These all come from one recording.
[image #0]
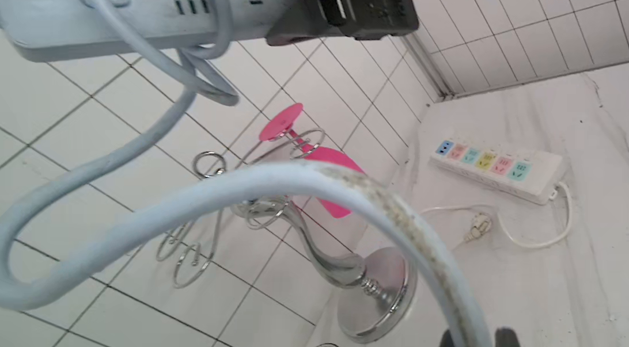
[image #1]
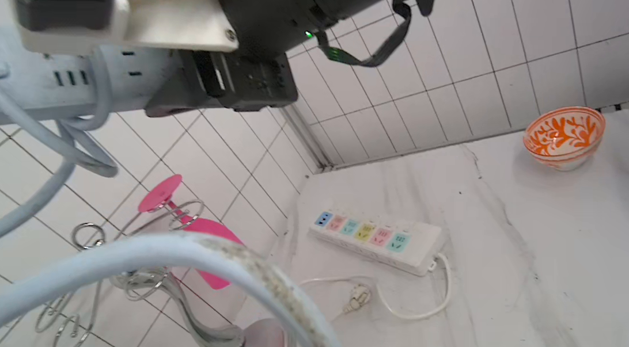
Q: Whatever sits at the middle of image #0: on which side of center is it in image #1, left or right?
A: left
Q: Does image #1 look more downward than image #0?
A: no
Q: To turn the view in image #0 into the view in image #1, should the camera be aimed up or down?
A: up
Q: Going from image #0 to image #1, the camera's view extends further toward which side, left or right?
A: right
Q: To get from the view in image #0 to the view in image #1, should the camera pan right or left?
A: right
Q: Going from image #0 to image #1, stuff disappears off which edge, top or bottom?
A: bottom
